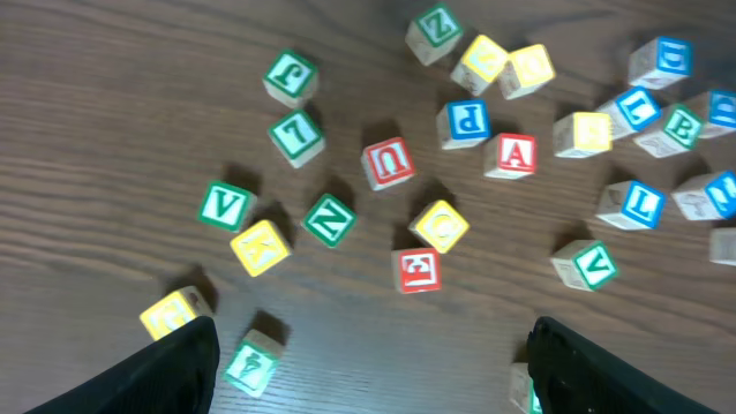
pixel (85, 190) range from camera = 11.2 inches.
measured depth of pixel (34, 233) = 11.0 inches.
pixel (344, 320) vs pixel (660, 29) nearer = Pixel (344, 320).
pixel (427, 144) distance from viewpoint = 12.3 inches.
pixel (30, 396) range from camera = 10.6 inches.
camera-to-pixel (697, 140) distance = 13.2 inches.
